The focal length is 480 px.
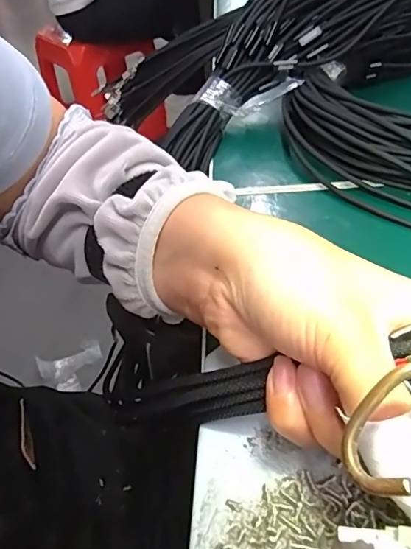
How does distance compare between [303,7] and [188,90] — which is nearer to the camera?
[303,7]

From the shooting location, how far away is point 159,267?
21.1cm

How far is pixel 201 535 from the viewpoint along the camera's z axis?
0.593ft

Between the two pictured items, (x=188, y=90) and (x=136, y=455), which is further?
(x=188, y=90)

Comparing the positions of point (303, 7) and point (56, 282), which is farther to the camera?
point (56, 282)

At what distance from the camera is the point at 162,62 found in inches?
21.54

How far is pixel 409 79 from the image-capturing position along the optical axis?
42.9 cm

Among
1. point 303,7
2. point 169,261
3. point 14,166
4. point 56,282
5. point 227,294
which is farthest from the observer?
point 56,282

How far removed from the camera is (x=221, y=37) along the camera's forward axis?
513mm

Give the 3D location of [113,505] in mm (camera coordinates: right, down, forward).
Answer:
(-72, 179, 382)

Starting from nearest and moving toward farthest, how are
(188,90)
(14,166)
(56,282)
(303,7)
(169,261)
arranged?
(169,261) → (14,166) → (303,7) → (188,90) → (56,282)

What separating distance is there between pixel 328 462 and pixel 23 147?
0.708 feet

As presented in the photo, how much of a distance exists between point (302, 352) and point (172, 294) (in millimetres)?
68

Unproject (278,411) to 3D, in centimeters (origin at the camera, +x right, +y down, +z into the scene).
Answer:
(2.6, 4.8, 17.4)

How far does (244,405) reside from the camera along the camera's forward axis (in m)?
0.192

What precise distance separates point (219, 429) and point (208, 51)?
0.448 metres

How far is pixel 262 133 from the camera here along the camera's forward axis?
40.2 cm

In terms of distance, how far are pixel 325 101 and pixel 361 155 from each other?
0.054 m

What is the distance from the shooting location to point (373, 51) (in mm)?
415

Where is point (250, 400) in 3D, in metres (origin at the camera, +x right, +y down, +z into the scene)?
(0.017, 0.049, 0.190)

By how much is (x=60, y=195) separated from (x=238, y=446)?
0.148m

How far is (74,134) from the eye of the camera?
0.902ft

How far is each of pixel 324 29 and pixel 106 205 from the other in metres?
0.279
